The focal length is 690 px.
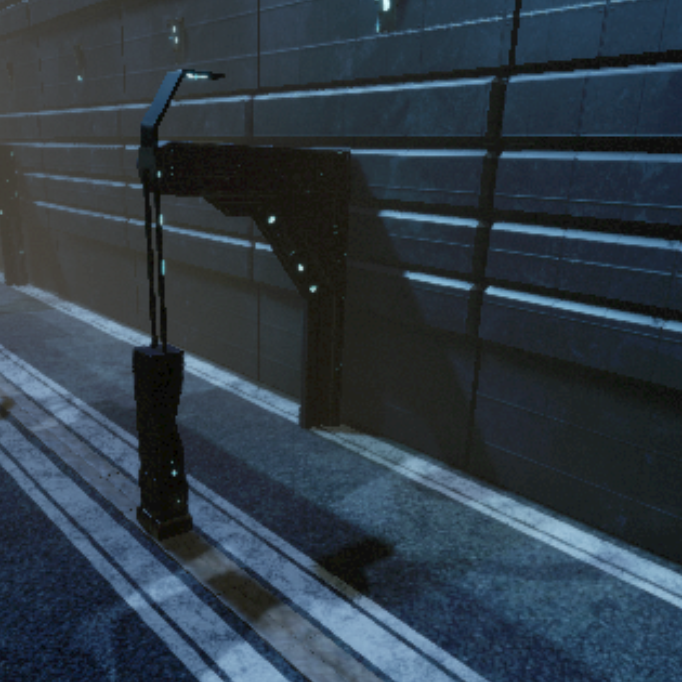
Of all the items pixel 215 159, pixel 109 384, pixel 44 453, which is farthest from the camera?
pixel 109 384

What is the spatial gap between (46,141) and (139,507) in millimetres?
17958

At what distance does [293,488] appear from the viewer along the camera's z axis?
34.5 feet

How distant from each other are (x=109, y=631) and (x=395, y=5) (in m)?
9.80

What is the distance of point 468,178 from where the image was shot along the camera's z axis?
408 inches

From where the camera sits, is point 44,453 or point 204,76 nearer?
point 204,76

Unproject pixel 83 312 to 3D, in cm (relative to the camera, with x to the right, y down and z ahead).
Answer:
(-816, -78, 2201)

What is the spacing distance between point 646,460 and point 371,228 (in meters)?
5.74

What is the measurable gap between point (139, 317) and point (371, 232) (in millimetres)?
10132

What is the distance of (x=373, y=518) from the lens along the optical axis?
9668 millimetres

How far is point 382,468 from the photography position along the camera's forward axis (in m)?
11.4

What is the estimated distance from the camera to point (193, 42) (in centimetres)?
1579

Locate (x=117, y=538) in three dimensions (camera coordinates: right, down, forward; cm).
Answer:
(-294, 263, 887)

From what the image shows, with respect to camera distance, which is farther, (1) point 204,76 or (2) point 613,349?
(2) point 613,349

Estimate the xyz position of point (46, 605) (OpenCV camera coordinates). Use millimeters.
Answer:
(-3284, 2963, 7397)

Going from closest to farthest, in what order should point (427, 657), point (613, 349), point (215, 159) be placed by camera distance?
point (427, 657)
point (613, 349)
point (215, 159)

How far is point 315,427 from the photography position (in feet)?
42.9

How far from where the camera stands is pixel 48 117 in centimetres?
2224

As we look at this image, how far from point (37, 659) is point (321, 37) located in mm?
10710

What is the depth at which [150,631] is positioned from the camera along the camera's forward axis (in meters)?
7.04

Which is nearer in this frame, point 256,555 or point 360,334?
point 256,555

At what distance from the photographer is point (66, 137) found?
21.4 meters

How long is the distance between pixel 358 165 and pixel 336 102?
1.17 metres
